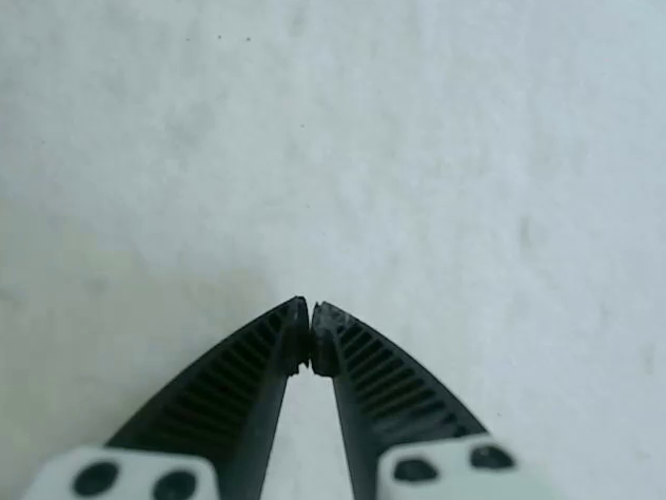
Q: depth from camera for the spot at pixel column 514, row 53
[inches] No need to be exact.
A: The depth is 8in.
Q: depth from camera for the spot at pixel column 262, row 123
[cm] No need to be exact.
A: Maybe 17cm.
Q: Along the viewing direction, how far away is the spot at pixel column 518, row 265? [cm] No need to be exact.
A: Roughly 19cm from the viewpoint.
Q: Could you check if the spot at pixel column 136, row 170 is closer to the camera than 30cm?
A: Yes
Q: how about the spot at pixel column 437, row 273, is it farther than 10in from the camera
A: No
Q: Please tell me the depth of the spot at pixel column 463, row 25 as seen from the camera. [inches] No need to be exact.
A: Somewhere near 7in.
